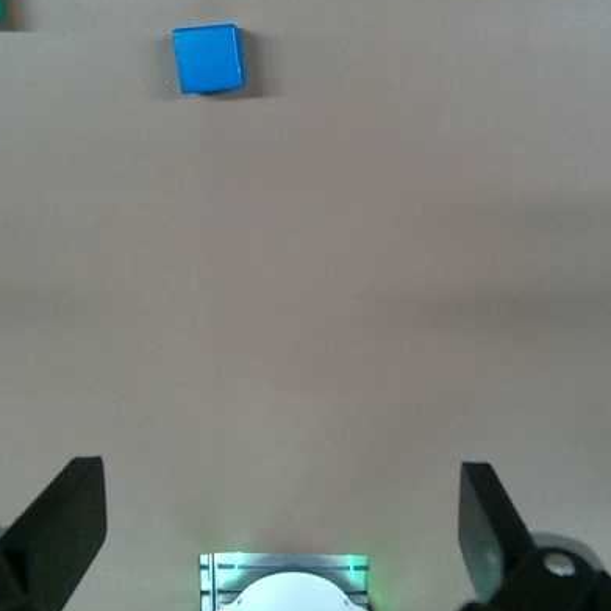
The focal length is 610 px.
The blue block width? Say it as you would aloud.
Five centimetres
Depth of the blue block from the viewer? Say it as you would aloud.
Forty-seven centimetres
